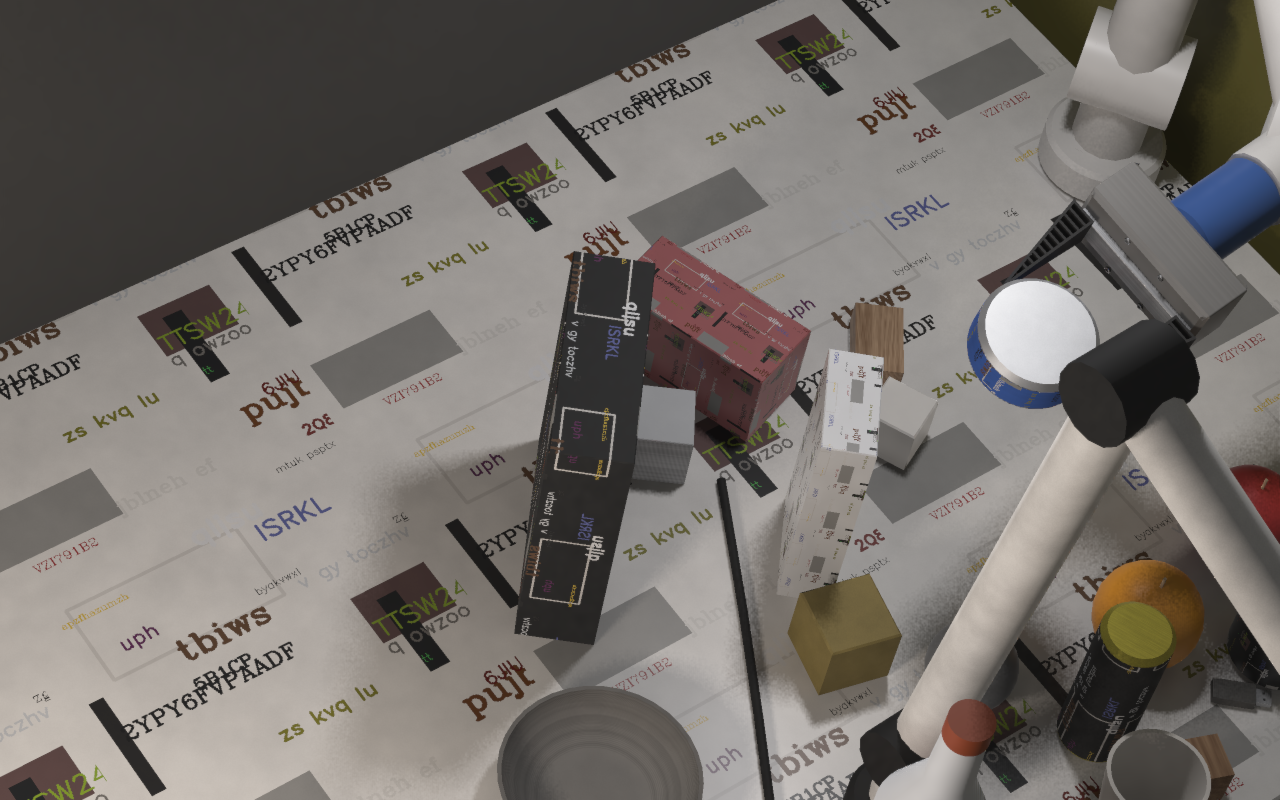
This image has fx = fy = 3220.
Q: What depth does the camera see the surface at x=286, y=660 at in m?
A: 2.24
Q: I want to know how far the block at x=665, y=434 is from the camera. Measure in m.
A: 2.34
Q: Depth to the can at x=1116, y=679, please. Measure in m.
A: 2.19
Q: how about the box at x=831, y=472, is it farther than 3.3 m from the camera
A: No
